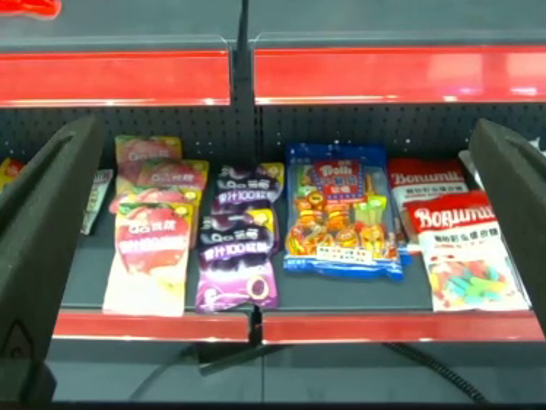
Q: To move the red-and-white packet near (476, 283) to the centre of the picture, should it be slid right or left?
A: Left.
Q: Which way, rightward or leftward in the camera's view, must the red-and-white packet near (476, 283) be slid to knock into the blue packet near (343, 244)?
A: Leftward.
